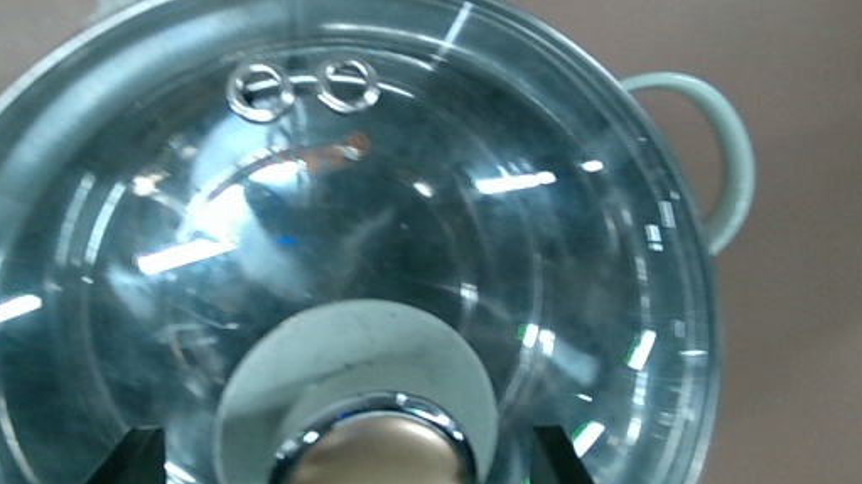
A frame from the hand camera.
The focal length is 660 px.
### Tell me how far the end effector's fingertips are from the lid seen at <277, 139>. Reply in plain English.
Measured from the fingertips, the lid seen at <277, 139> is 8.8 cm away.

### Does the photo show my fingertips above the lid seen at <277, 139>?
No.

